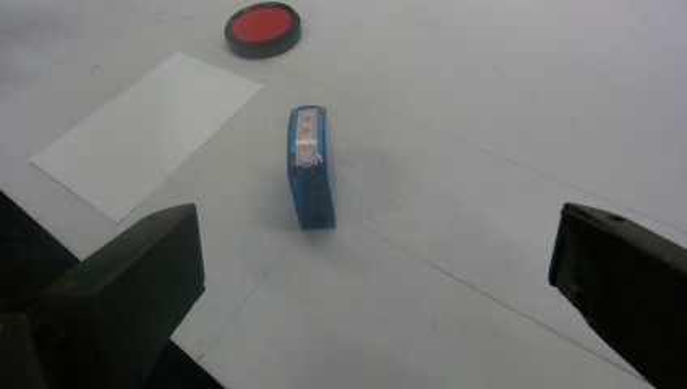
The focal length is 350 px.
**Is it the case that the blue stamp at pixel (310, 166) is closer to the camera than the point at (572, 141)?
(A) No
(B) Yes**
(B)

